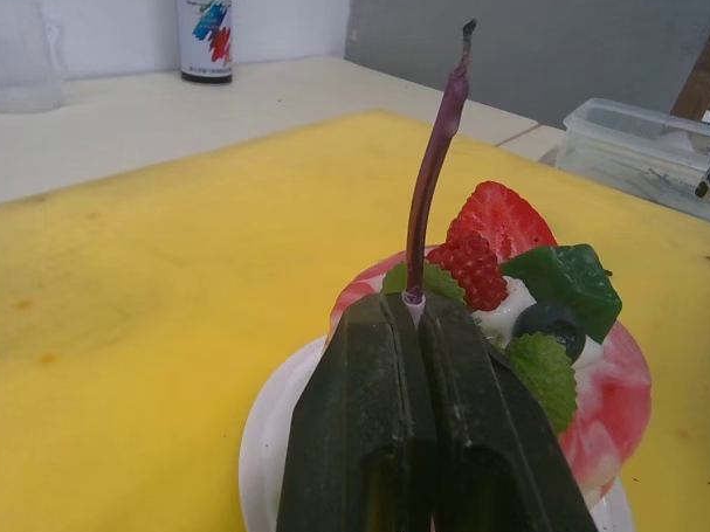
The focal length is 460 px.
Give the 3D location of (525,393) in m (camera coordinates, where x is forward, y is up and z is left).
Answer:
(0.064, -0.018, -0.024)

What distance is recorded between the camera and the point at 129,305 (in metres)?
0.204

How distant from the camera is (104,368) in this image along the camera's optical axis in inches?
6.81

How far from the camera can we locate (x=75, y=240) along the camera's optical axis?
0.797 feet

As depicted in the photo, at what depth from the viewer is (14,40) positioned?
40.9 centimetres

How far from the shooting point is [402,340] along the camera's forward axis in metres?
0.074

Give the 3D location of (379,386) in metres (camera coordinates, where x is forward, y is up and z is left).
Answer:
(0.062, -0.016, -0.003)

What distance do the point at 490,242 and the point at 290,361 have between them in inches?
3.22

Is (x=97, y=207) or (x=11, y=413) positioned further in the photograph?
(x=97, y=207)

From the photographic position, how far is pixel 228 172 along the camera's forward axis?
338 mm

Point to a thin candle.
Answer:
[436,164]

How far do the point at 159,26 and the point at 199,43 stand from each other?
0.058 metres

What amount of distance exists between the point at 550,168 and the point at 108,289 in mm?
385

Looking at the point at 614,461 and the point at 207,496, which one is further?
the point at 207,496

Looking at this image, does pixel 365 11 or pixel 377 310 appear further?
pixel 365 11

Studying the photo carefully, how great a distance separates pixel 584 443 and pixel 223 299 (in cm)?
16.2

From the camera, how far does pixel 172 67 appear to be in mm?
583

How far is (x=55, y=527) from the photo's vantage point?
126 millimetres
